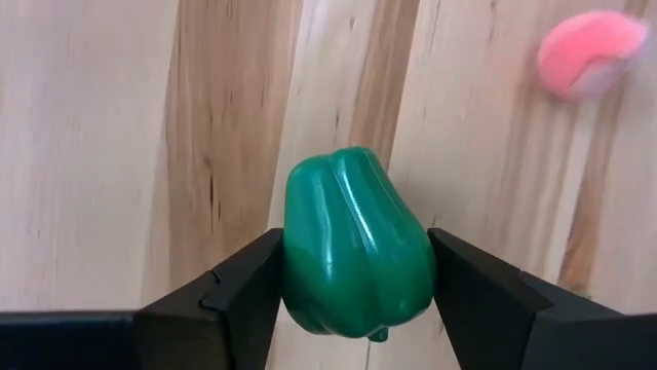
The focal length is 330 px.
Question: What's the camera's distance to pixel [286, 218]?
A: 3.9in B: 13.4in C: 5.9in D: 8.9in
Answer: A: 3.9in

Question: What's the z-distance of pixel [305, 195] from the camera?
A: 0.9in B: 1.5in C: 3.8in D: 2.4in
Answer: C: 3.8in

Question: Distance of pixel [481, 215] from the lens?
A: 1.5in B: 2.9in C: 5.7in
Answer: C: 5.7in

